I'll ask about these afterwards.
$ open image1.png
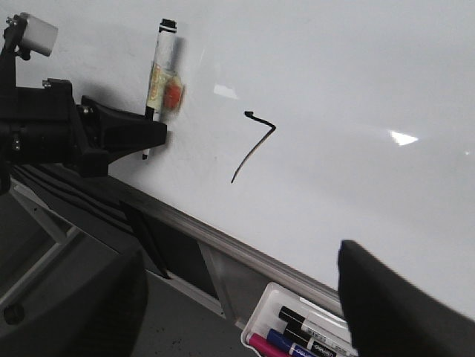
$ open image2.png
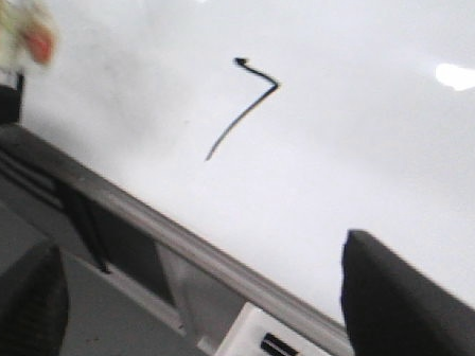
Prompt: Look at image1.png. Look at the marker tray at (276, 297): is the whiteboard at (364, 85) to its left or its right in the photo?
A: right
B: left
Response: A: right

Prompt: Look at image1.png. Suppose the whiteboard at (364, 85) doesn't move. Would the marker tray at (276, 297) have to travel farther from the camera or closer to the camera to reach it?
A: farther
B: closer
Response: B: closer

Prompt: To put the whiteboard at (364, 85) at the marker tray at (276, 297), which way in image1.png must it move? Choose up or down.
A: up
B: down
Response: B: down

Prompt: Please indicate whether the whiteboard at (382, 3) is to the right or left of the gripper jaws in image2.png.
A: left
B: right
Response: B: right

